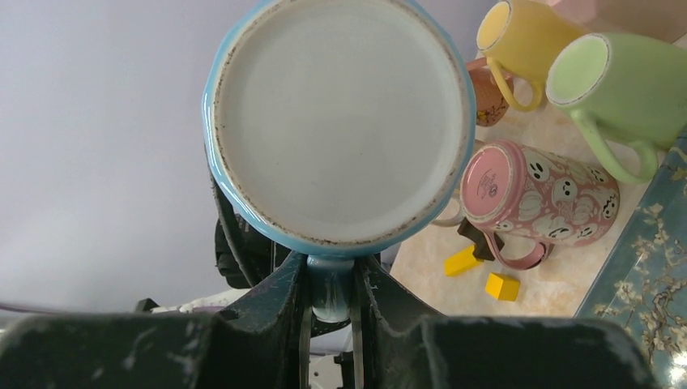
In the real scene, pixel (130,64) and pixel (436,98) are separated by 622 mm, point to point.
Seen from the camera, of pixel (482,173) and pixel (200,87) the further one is pixel (200,87).
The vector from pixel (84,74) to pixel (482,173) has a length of 618 mm.
